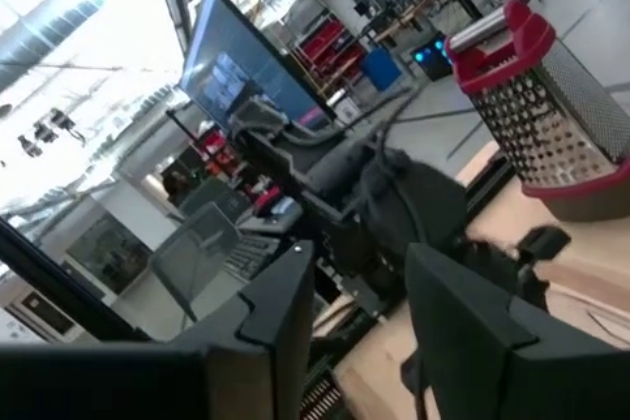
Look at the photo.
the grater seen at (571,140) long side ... 0.310 m
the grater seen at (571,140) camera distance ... 0.503 m
